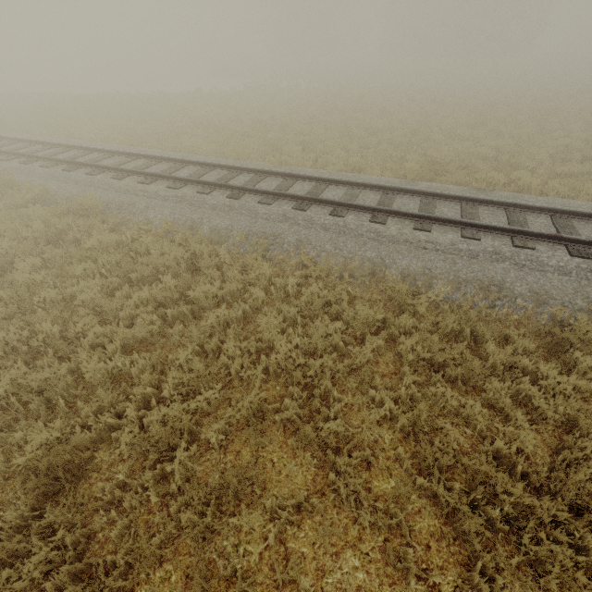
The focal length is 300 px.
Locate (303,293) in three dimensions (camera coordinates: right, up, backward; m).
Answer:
(0.16, 0.05, -5.99)

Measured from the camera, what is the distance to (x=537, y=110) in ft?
60.7

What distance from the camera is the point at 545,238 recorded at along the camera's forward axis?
264 inches

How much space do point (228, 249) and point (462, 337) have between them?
562cm

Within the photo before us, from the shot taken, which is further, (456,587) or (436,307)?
(436,307)

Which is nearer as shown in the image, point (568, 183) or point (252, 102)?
point (568, 183)

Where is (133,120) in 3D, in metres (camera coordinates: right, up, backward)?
(-10.33, 11.16, -18.84)

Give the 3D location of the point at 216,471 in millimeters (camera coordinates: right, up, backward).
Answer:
(-1041, -2307, -3896)

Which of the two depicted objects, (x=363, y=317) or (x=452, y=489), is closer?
(x=452, y=489)

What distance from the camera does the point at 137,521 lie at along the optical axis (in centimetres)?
356

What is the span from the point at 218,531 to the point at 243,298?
4.11 meters

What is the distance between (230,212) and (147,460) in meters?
6.42

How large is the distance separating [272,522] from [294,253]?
519 cm

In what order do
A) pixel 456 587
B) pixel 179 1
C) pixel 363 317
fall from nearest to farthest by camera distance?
pixel 456 587
pixel 363 317
pixel 179 1

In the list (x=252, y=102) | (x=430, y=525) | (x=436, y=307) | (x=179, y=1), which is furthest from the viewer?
(x=179, y=1)

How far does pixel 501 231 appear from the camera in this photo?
22.9 feet

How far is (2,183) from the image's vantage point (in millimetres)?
9695
